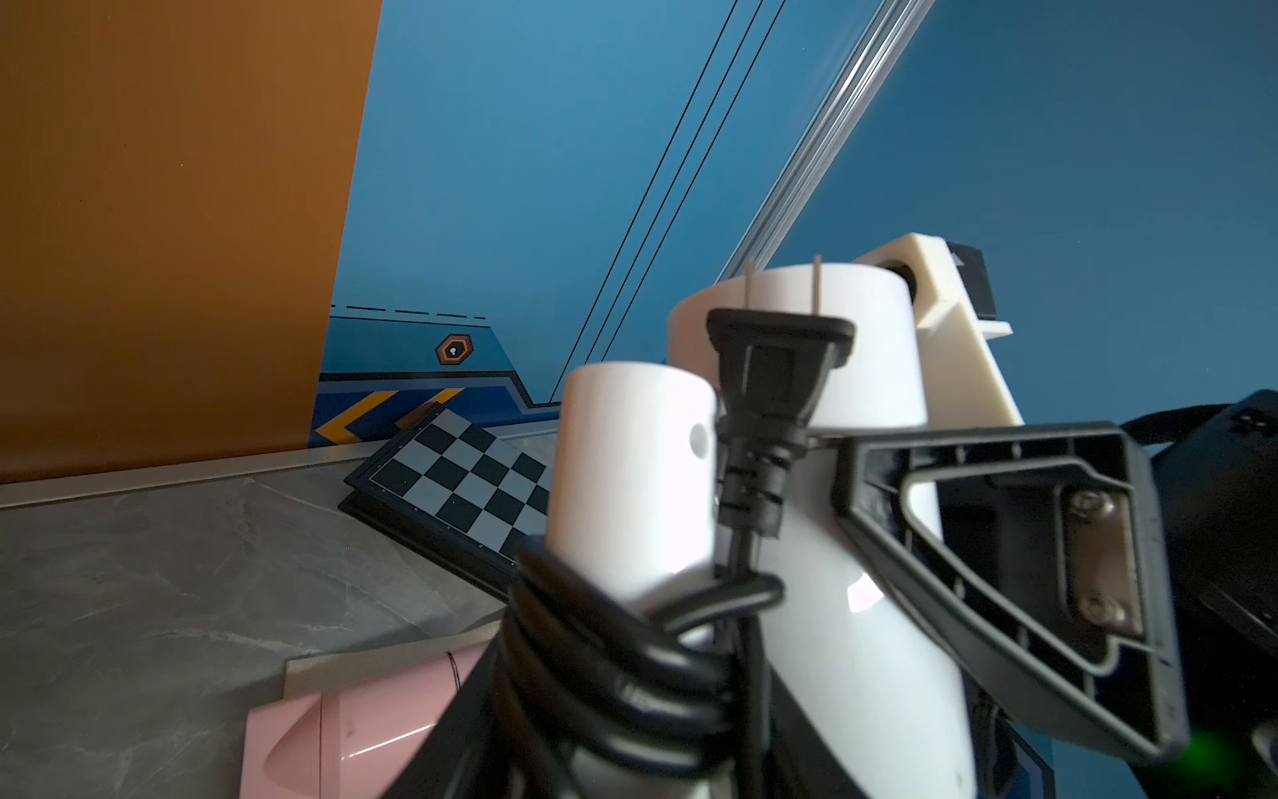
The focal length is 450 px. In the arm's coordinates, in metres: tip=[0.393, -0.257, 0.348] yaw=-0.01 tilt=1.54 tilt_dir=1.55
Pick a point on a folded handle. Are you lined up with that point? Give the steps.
Folded handle: pixel (636, 483)
Where the gripper would land if lowered straight down: (625, 645)
Offset right in the picture ≈ -0.018 m (measured in the arm's xy plane; from this camera angle, the point appears right of the landing spot)
Offset up in the picture ≈ -0.002 m
Picture right, in the arm's axes = (cos(yaw), sin(yaw)) = (cos(-0.01), sin(-0.01)) = (1.000, -0.010)
Picture up, in the arm's axes = (-sin(yaw), cos(yaw)) = (0.010, 1.000)
Move = offset right · picture right + offset up · picture up = -0.018 · (1.000, -0.010) + (-0.002) · (0.010, 1.000) = (-0.018, -0.002) m
Target = tip + move = (0.393, -0.257) + (-0.018, -0.002) = (0.375, -0.259) m
Length of the move = √((-0.018)² + (-0.002)²) = 0.018 m
Lined up (within 0.02 m)? 0.018 < 0.02, so yes
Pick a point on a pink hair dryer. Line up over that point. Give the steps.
Pink hair dryer: pixel (347, 734)
Where the gripper would land if lowered straight down: (625, 645)
Offset right in the picture ≈ -0.051 m
Offset up in the picture ≈ 0.085 m (measured in the arm's xy plane; from this camera angle, the point appears below the landing spot)
Picture right, in the arm's axes = (cos(yaw), sin(yaw)) = (cos(-0.01), sin(-0.01)) = (1.000, -0.010)
Picture up, in the arm's axes = (-sin(yaw), cos(yaw)) = (0.010, 1.000)
Move = offset right · picture right + offset up · picture up = -0.051 · (1.000, -0.010) + 0.085 · (0.010, 1.000) = (-0.050, 0.086) m
Target = tip + move = (0.393, -0.257) + (-0.050, 0.086) = (0.343, -0.171) m
Length of the move = √((-0.050)² + 0.086²) = 0.099 m
Lined up already (within 0.02 m)? 0.099 ≥ 0.02, so no
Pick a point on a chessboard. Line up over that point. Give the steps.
Chessboard: pixel (463, 478)
Where the gripper would land if lowered straight down: (625, 645)
Offset right in the picture ≈ -0.052 m
Offset up in the picture ≈ 0.330 m
Picture right, in the arm's axes = (cos(yaw), sin(yaw)) = (cos(-0.01), sin(-0.01)) = (1.000, -0.010)
Picture up, in the arm's axes = (-sin(yaw), cos(yaw)) = (0.010, 1.000)
Move = offset right · picture right + offset up · picture up = -0.052 · (1.000, -0.010) + 0.330 · (0.010, 1.000) = (-0.049, 0.331) m
Target = tip + move = (0.393, -0.257) + (-0.049, 0.331) = (0.344, 0.074) m
Length of the move = √((-0.049)² + 0.331²) = 0.335 m
Lined up already (within 0.02 m)? 0.335 ≥ 0.02, so no
